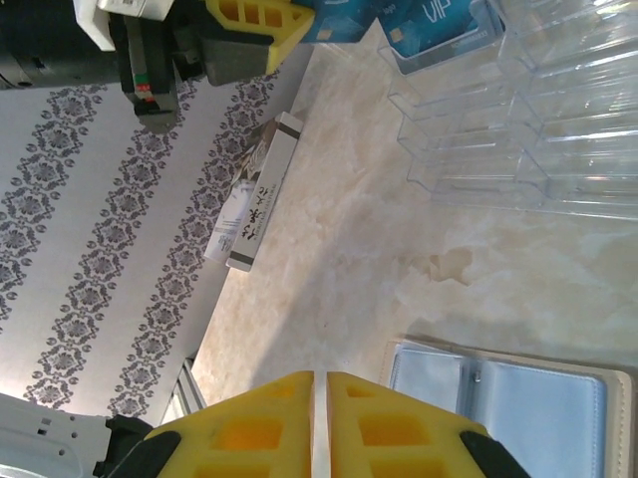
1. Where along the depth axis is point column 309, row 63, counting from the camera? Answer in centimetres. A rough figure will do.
About 77 cm.
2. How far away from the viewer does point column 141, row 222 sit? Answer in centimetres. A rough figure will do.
About 72 cm.
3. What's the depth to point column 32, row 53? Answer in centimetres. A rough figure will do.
About 18 cm.
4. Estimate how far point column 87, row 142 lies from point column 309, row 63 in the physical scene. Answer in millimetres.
About 432 mm.
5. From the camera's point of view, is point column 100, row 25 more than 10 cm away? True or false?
True.
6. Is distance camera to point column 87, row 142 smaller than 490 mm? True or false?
False.
